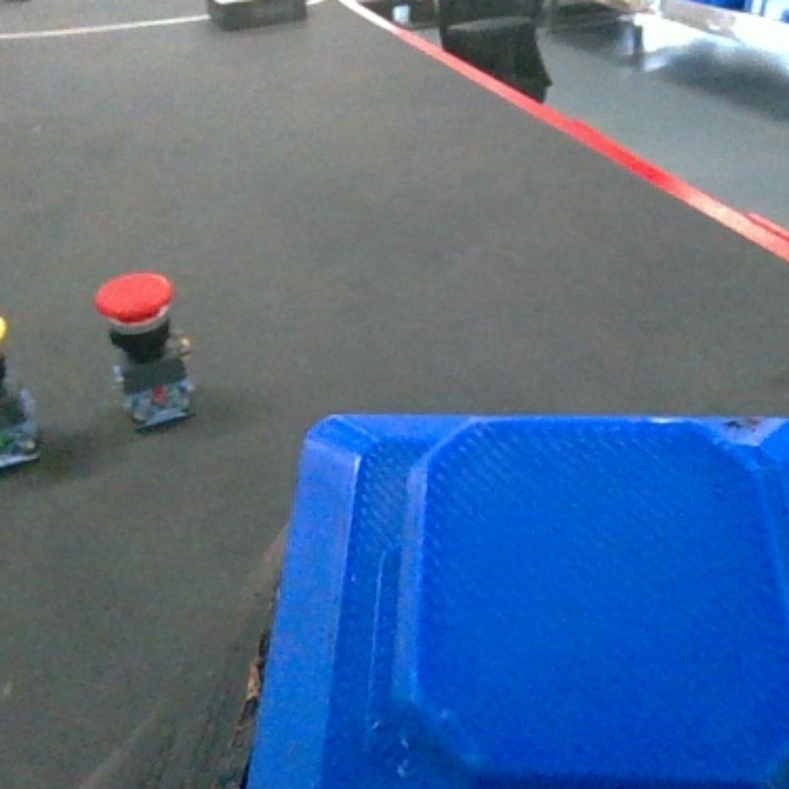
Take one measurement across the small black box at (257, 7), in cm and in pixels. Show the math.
Physical size ~ 14.8 cm
Opposite edges: (208, 12), (306, 3)
Size in pixels = sqrt((306 - 208)**2 + (12 - 3)**2) = 98 px
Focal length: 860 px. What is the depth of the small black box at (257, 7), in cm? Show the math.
Depth = focal length * physical size / size in pixels = 860 * 14.8 / 98 = 129.9 cm
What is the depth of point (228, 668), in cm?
6.9
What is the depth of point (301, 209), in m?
0.73
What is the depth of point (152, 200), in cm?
75.0
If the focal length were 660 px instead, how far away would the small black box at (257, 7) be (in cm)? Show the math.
Depth = focal length * physical size / size in pixels = 660 * 14.8 / 98 = 99.7 cm
